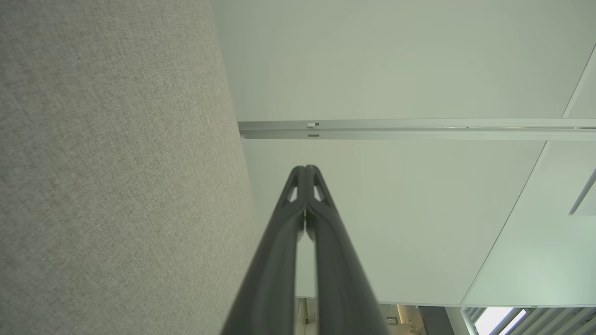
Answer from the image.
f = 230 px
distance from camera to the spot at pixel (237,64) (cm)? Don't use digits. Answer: Sixty-three centimetres
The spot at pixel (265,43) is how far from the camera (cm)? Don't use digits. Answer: Sixty centimetres
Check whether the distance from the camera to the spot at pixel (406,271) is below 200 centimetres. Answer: Yes
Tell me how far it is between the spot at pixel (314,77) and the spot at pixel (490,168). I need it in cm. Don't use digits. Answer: Sixty-four centimetres
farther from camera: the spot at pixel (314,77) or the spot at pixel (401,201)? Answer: The spot at pixel (401,201)
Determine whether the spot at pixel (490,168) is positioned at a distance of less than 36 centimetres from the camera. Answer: No
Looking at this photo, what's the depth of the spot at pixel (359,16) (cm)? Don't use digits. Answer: Fifty-five centimetres
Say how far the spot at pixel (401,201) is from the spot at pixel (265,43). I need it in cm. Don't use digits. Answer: Sixty-nine centimetres
